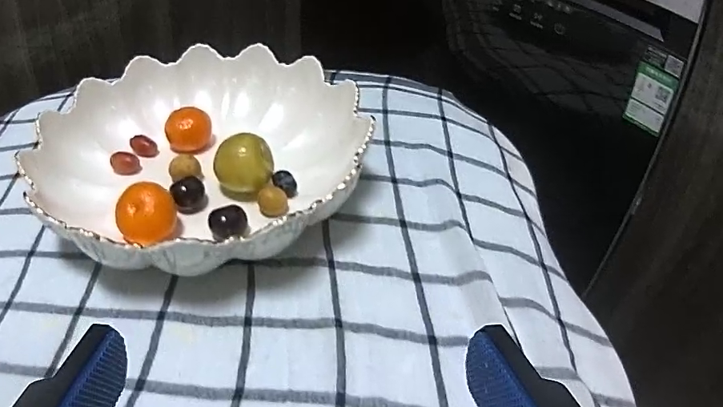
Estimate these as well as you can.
Hey, how wide's the yellow-green round fruit seen at (242, 160)?
Maybe 1.9 inches.
Estimate depth: the yellow-green round fruit seen at (242, 160).
It's roughly 14.8 inches from the lens.
Judging from the image, how far is the larger orange seen at (144, 207) from the yellow-green round fruit seen at (242, 160)?
roughly 3.3 inches
